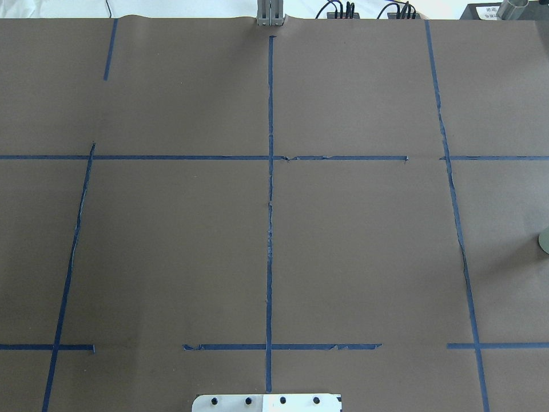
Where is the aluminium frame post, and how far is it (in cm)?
(269, 12), 99.1 cm
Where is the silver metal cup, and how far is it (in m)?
(509, 10), 1.077 m
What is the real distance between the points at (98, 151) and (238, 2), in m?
0.642
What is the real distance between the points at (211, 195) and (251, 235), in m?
0.126
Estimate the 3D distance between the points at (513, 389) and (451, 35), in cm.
82.6
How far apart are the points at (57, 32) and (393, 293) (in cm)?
103.1
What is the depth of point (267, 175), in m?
0.883
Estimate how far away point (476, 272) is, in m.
0.811
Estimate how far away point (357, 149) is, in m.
0.903
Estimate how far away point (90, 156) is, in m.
0.895
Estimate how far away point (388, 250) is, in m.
0.825
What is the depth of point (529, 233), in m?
0.835
